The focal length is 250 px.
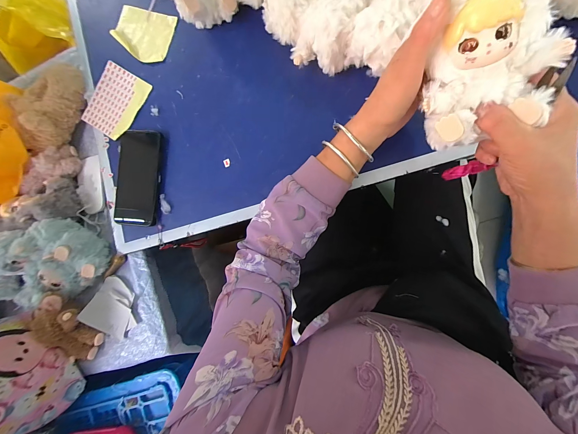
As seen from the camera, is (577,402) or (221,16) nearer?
(577,402)

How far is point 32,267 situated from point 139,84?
0.375 m

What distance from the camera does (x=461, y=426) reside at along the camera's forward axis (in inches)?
7.93

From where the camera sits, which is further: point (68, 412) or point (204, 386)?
point (68, 412)

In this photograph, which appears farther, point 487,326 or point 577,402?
point 487,326

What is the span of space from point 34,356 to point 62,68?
0.513 m

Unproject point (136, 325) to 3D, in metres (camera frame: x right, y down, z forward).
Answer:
(-0.277, 0.197, 0.451)

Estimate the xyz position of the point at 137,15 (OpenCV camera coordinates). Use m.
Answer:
(-0.275, -0.366, 0.450)

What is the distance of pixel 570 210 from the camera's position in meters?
0.231

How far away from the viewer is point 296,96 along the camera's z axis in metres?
0.395

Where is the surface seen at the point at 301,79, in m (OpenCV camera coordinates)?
(0.020, -0.215, 0.388)

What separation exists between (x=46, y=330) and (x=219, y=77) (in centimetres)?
53.0

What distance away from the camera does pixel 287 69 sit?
0.390 m

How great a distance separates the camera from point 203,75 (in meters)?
0.430

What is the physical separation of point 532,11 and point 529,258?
0.233 m

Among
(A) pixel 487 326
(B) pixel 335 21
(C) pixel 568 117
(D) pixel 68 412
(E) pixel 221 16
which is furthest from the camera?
(D) pixel 68 412

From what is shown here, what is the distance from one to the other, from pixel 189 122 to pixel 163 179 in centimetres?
11.0

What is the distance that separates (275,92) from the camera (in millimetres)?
402

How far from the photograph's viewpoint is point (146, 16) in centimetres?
44.8

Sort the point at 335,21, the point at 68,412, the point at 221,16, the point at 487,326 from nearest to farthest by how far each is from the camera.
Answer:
the point at 335,21 < the point at 487,326 < the point at 221,16 < the point at 68,412

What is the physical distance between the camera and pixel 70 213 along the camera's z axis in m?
0.460

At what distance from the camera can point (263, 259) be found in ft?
1.078

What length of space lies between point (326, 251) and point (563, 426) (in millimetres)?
366
